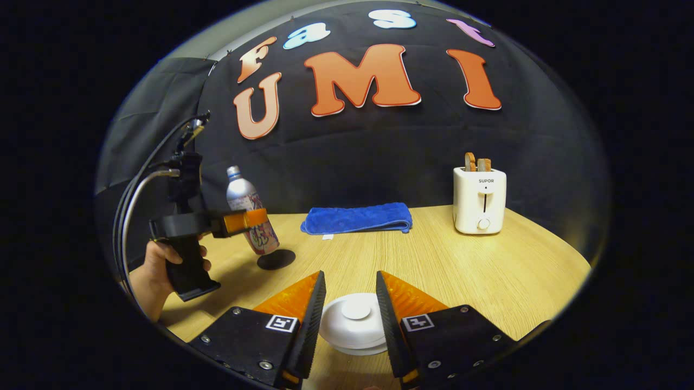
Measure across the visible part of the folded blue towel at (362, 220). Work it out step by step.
Physical size ≈ 34.5 cm
Edges: (301, 224), (411, 217)
Size in the image = √((411 − 301)² + (224 − 217)²) = 110 px
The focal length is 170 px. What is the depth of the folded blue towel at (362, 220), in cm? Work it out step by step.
Depth = focal length × physical size / size in the image = 170 × 34.5 / 110 = 53.3 cm
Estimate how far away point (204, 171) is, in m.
0.767
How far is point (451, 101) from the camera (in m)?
0.384
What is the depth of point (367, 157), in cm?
55.0
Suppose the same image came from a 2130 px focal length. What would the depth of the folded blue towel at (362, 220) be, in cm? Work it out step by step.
Depth = focal length × physical size / size in the image = 2130 × 34.5 / 110 = 668.0 cm
